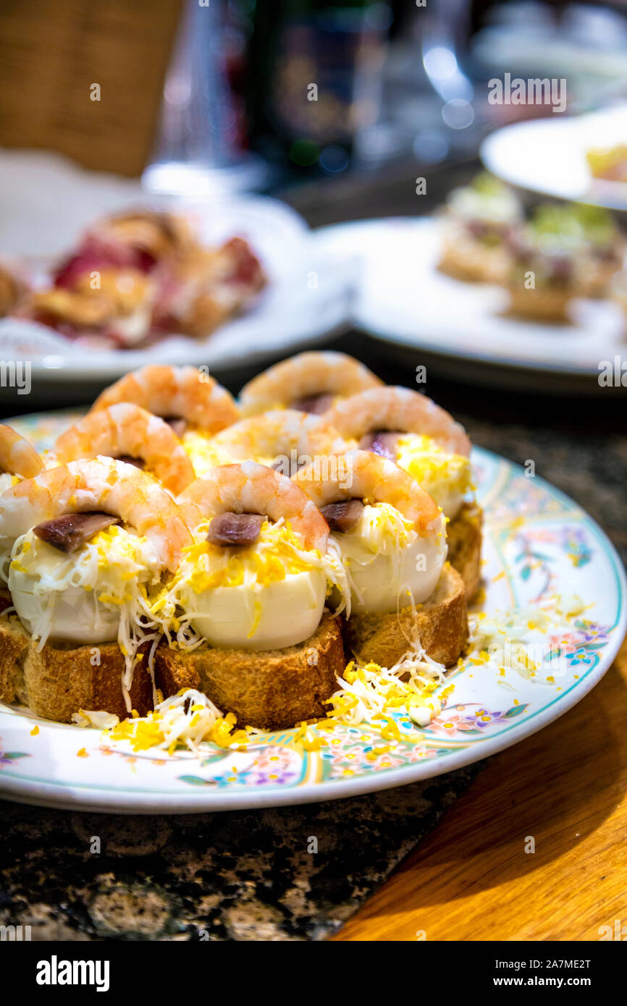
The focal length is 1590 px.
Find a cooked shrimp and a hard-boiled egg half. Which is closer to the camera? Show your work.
Cooked shrimp: pixel (271, 441), depth ~ 54.1 cm
Hard-boiled egg half: pixel (253, 590), depth ~ 47.2 cm
Compare the depths: 47.2 < 54.1
Closer: hard-boiled egg half
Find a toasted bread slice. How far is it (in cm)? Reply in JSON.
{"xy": [262, 677], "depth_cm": 47.7}
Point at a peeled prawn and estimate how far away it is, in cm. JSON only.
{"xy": [175, 396], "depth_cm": 56.9}
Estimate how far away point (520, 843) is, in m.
0.465
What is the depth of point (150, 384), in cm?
56.3
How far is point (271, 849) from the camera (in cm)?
45.8
